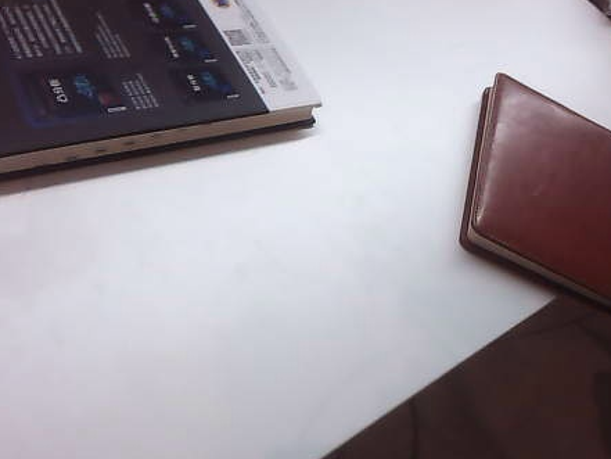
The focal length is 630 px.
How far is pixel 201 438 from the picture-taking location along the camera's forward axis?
339 millimetres

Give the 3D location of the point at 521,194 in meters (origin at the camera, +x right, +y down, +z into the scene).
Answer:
(0.179, -0.029, 0.517)

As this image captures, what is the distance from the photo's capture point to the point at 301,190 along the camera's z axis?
0.469 meters

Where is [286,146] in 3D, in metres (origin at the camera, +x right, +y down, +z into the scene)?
(-0.015, -0.064, 0.490)

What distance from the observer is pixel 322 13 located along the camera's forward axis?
609 millimetres

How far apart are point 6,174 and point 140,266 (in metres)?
0.100

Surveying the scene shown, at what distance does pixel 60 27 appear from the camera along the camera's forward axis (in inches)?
17.67

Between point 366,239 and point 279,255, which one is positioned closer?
point 279,255

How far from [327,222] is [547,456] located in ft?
3.512

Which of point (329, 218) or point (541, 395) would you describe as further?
point (541, 395)

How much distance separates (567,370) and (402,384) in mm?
1195

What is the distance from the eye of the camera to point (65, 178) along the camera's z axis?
1.339ft

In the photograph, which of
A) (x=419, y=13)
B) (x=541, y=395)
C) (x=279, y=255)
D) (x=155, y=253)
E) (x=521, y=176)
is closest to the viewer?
(x=155, y=253)

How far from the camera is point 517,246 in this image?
18.87 inches

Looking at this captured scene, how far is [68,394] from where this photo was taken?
1.087 ft

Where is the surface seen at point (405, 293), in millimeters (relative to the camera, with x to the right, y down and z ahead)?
(71, 46, 444)

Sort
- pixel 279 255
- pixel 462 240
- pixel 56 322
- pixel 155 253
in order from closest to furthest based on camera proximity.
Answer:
pixel 56 322 < pixel 155 253 < pixel 279 255 < pixel 462 240

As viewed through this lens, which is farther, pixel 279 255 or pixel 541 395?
pixel 541 395

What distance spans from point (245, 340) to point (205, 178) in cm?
12.6

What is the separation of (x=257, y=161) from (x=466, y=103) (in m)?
0.243

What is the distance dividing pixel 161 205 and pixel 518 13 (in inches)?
20.86

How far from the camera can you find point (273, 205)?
0.451 m

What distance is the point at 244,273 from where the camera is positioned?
409mm
